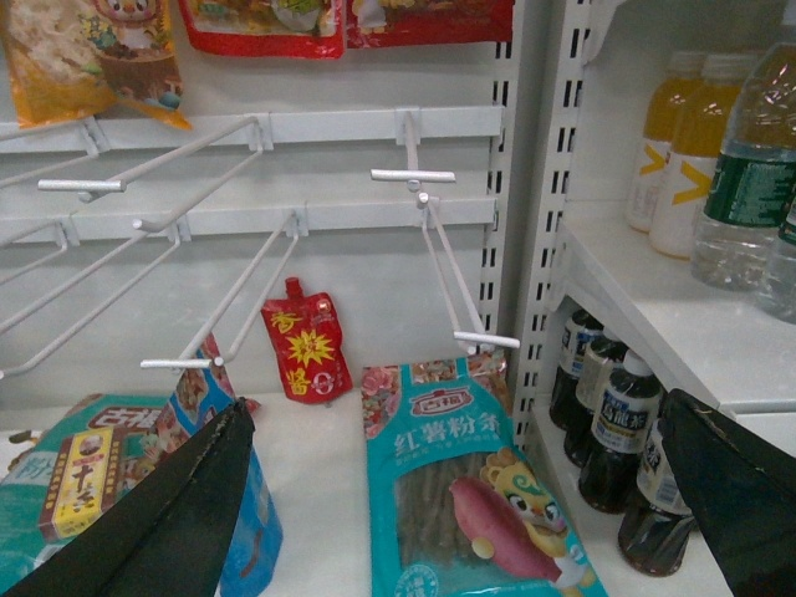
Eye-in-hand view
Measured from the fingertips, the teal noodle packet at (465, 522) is 0.404 m away.
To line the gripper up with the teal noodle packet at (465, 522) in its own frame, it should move 0.046 m to the right and 0.334 m down.
